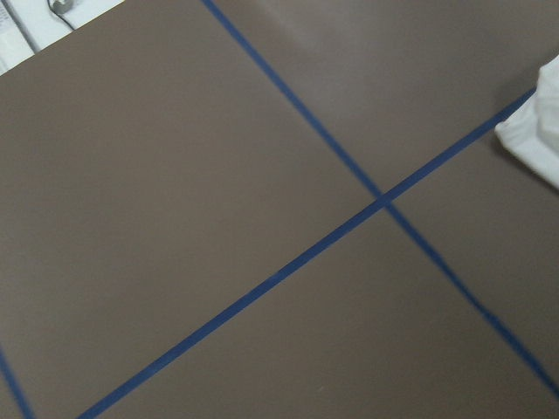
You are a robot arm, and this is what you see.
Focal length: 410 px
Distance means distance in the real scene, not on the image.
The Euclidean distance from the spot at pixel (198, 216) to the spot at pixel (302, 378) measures 18.6 centimeters.
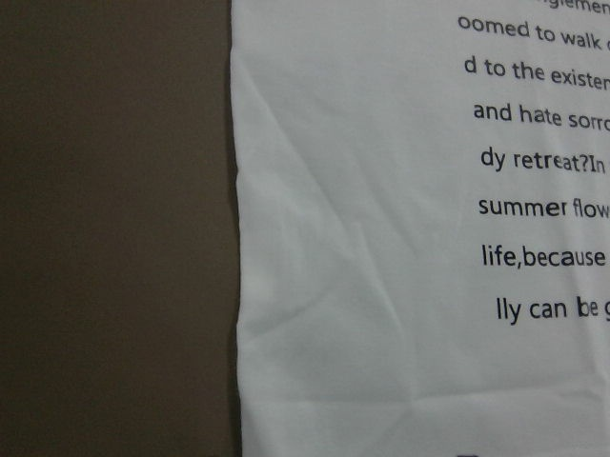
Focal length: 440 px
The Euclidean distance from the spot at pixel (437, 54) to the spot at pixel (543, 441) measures 17.2 centimeters.
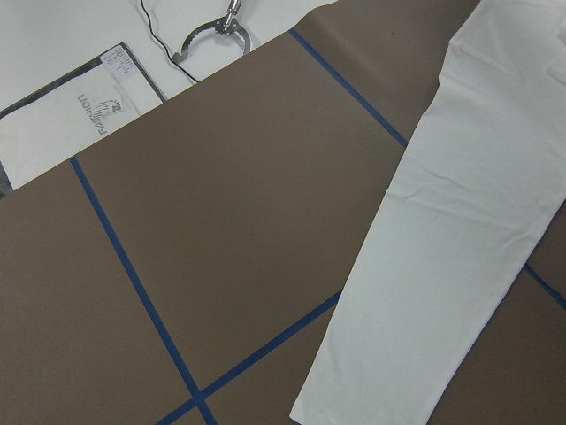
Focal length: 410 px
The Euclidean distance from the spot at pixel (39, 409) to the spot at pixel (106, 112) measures 51.8 centimeters.
